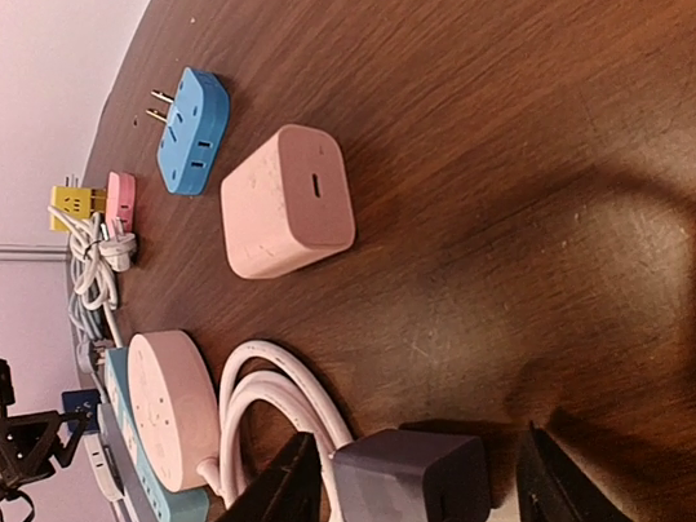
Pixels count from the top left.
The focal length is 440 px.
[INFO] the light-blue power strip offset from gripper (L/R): left: 15.2 cm
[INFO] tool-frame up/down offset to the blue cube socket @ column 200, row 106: up: 6.0 cm
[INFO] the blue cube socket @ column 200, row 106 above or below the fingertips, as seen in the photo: above
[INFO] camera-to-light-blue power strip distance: 21.6 cm
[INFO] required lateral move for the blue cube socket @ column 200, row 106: left
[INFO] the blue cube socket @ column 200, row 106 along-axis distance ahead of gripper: 14.4 cm
